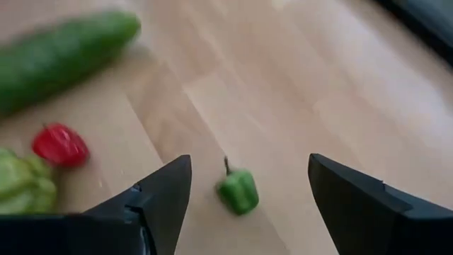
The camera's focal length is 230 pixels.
how long is the thing, the small red fruit
A. 13.0 cm B. 8.8 cm C. 4.1 cm D. 6.0 cm
C. 4.1 cm

Set the gripper width for the small red fruit: how wide is it?
A. 2.9 cm B. 1.4 cm C. 5.9 cm D. 0.7 cm
A. 2.9 cm

From the camera, how far is the small red fruit?
A. 29.3 cm B. 17.6 cm
B. 17.6 cm

How distant is the tiny green pepper at column 238, row 191 from the cucumber at column 64, row 52?
A. 9.1 cm B. 18.2 cm C. 4.6 cm D. 2.3 cm
B. 18.2 cm

What's the distance to the tiny green pepper from the camera position?
A. 5.7 cm B. 3.3 cm C. 17.6 cm D. 10.0 cm
C. 17.6 cm

